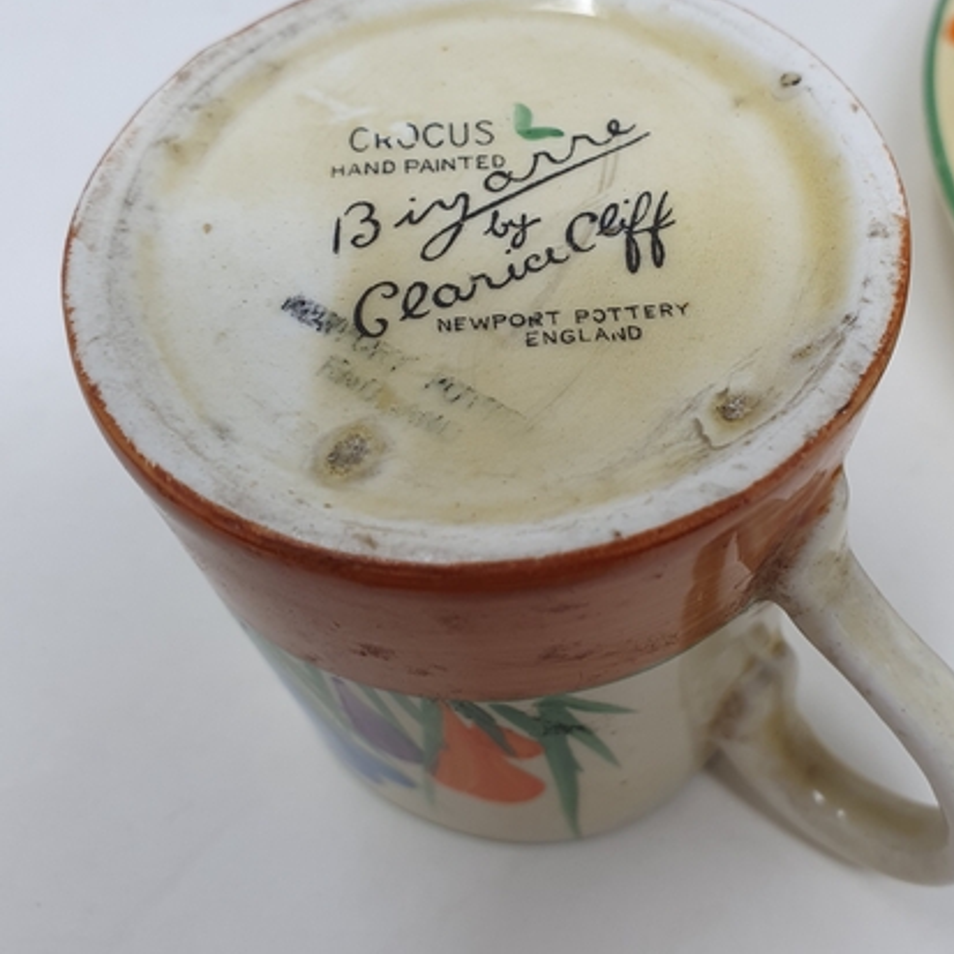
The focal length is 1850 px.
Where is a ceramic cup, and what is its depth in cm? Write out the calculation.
Location: (530, 398)
Edge pixels: (246, 31), (904, 876)
Apparent size = √((904 - 246)² + (876 - 31)²) = 1071 px
Actual size ≈ 8.0 cm
Depth = focal length × actual size / apparent size = 1850 × 8.0 / 1071 = 13.8 cm
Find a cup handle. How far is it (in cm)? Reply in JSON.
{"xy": [895, 698], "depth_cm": 13.5}
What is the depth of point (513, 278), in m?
0.139
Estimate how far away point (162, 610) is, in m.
0.184
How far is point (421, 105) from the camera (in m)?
0.151
